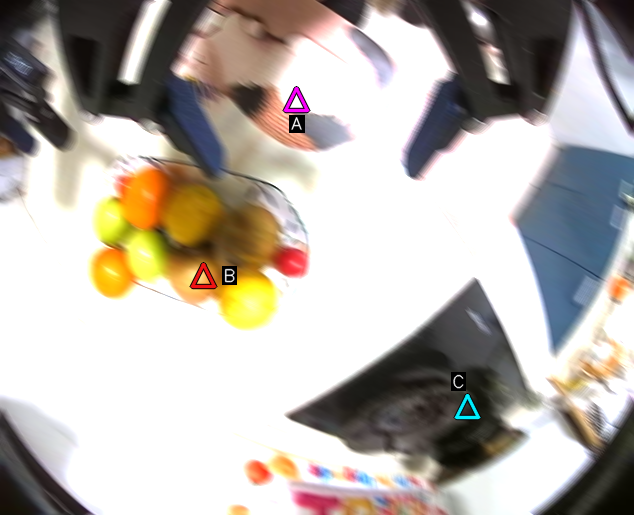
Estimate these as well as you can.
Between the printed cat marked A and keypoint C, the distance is 55 cm.
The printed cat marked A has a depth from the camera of 21 cm.
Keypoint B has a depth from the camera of 21 cm.
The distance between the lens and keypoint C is 31 cm.
